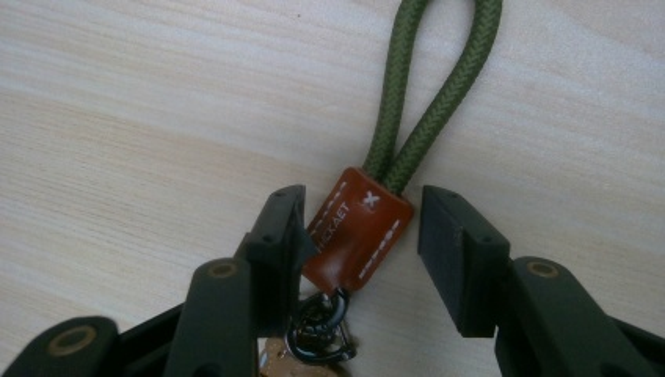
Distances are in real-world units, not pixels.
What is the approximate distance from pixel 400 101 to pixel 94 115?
0.12 m

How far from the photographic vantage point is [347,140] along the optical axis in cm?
11.4

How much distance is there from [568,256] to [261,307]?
0.09 meters

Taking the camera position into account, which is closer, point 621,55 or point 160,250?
point 621,55

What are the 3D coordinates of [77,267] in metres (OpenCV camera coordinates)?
(-0.107, 0.034, 0.143)

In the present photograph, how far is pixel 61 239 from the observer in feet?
0.47

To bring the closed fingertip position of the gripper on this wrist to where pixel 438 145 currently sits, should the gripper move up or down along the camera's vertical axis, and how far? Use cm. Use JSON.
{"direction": "up", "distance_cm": 2.0}

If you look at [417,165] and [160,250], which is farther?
[160,250]

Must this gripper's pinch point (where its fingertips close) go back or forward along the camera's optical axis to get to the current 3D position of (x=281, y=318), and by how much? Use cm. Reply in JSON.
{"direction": "back", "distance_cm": 4.2}

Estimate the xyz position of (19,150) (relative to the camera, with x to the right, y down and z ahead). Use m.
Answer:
(-0.130, -0.016, 0.141)

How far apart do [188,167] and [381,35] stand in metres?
0.08

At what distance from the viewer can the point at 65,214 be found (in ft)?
0.46

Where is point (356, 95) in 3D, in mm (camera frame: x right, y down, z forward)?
(8, -30, 111)

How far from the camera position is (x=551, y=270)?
6.5cm

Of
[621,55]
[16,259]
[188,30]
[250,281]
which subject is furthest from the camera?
[16,259]

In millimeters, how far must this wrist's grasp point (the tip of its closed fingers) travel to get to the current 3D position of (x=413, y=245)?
22

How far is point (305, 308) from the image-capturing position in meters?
0.12

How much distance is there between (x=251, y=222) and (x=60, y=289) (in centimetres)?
9.6

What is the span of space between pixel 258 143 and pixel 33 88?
3.86 inches

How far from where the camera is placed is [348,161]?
0.375 feet

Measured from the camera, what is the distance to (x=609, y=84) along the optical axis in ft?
0.32

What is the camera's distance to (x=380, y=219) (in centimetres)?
10.3

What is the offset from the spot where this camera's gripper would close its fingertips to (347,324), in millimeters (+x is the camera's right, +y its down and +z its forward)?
(-3, 42, 9)

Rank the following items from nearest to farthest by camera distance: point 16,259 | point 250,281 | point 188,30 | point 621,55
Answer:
point 250,281 → point 621,55 → point 188,30 → point 16,259

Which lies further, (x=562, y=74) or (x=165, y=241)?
(x=165, y=241)

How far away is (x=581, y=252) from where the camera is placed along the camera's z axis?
0.340 ft

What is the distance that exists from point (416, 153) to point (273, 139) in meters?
0.05
